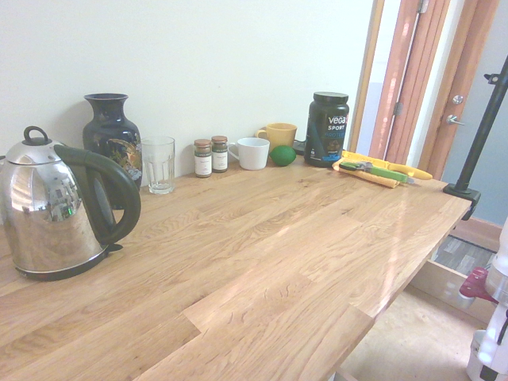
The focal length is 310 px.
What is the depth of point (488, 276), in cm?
48.7
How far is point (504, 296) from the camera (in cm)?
45.6
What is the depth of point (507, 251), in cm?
44.8
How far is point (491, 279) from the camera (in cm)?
47.6
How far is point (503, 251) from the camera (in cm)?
45.6
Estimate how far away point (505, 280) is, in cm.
45.2
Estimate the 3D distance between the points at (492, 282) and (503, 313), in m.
0.046
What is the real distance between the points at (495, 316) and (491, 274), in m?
0.064
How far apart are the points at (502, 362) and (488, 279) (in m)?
0.117
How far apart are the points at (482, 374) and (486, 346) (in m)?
0.151
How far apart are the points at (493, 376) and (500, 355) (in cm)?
14.3
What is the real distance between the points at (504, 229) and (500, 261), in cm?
5.0
